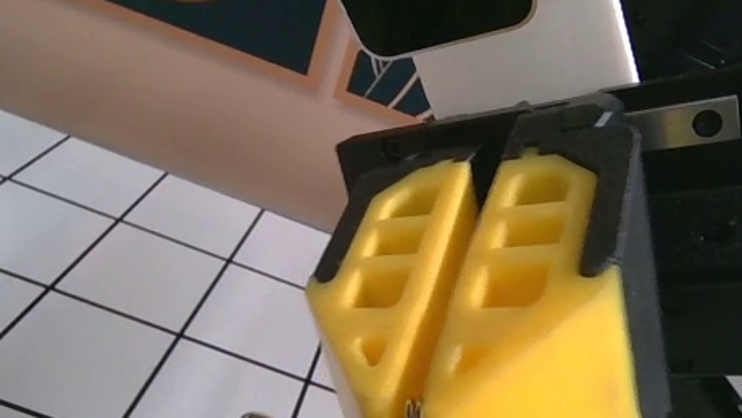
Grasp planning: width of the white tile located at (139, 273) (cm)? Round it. About 9 cm across.
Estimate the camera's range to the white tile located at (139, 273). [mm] The depth is 504 mm.
